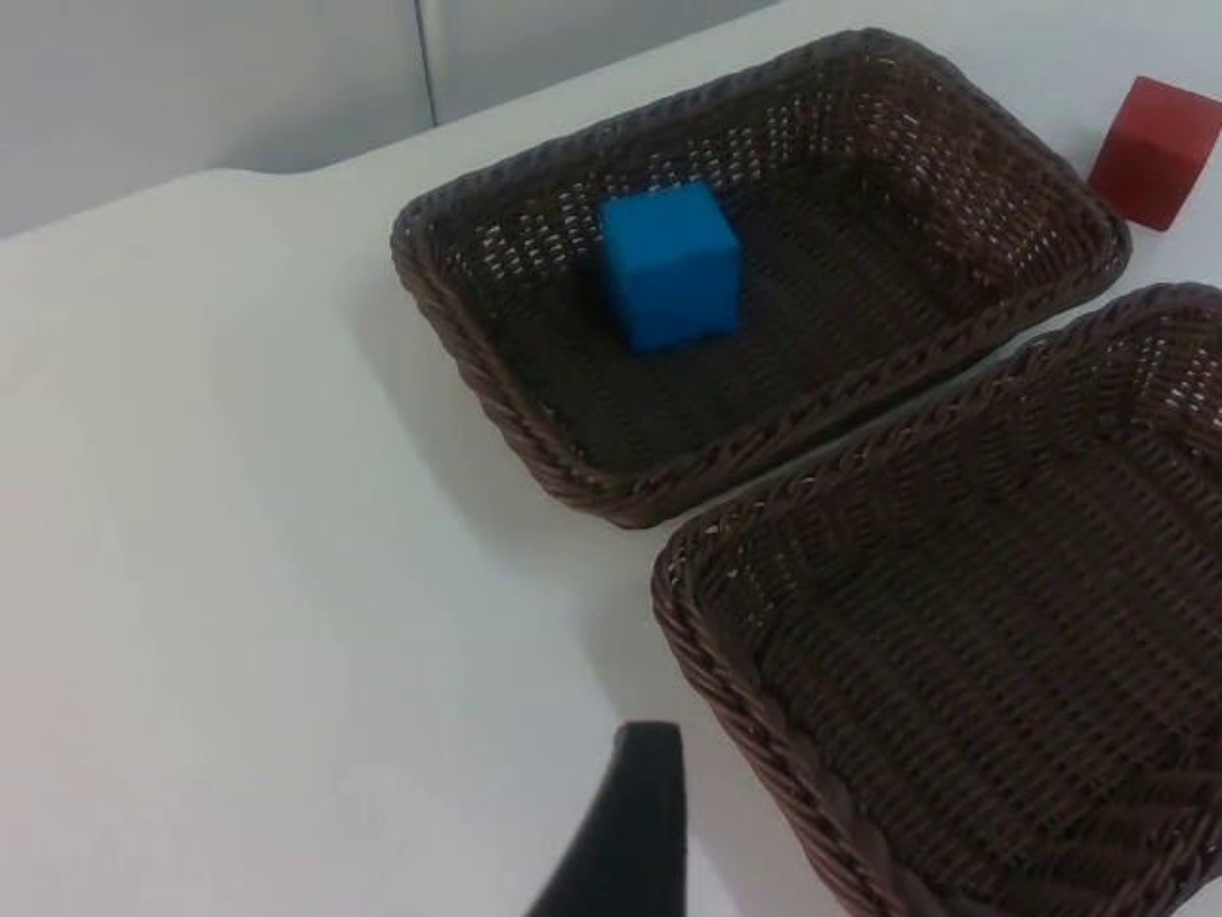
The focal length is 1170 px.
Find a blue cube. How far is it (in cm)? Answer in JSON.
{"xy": [673, 256], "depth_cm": 50.4}
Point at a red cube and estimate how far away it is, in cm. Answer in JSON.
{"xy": [1159, 142], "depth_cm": 58.0}
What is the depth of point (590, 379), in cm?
53.4
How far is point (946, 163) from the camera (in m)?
0.577
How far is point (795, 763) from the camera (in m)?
0.387
